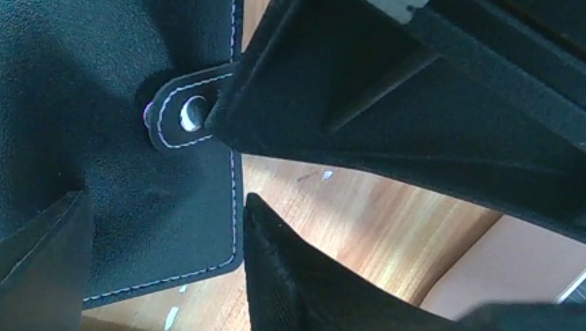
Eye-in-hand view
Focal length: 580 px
The camera is separated from the point at 390,84 by 10 cm.
The point at 72,206 has a depth from the camera of 13 cm.
The point at 12,170 and the point at 536,200 differ in depth, and the closer of them is the point at 536,200.
For the point at 199,242 versus the point at 430,111, the deeper object is the point at 199,242.
The distance separating the point at 12,170 and the point at 430,111 is roughly 10 cm.
